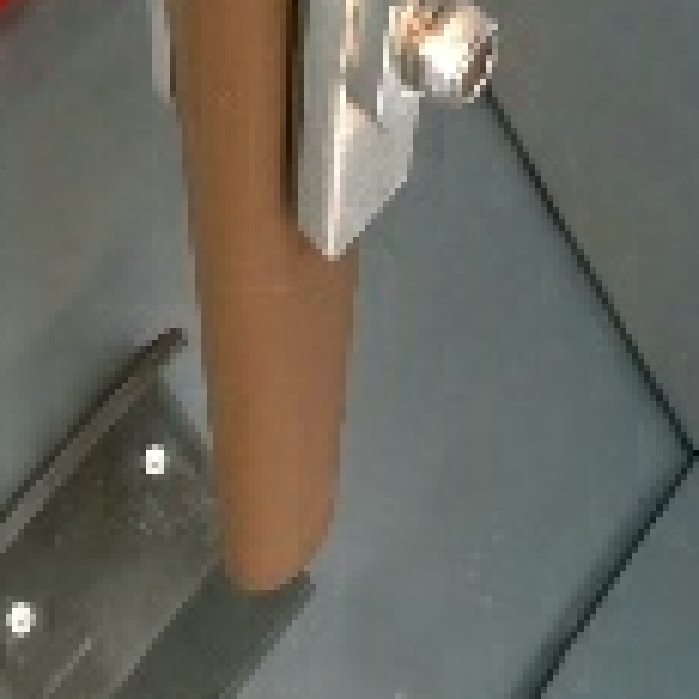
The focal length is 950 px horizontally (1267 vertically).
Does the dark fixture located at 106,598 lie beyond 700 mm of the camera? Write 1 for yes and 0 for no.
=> 0
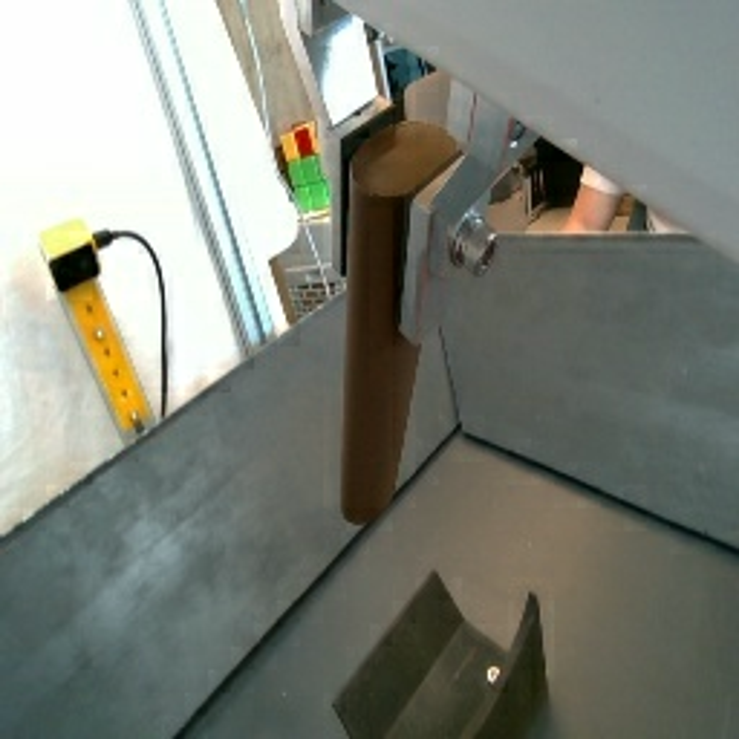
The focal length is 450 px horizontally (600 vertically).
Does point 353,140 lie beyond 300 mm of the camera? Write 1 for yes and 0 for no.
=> 0
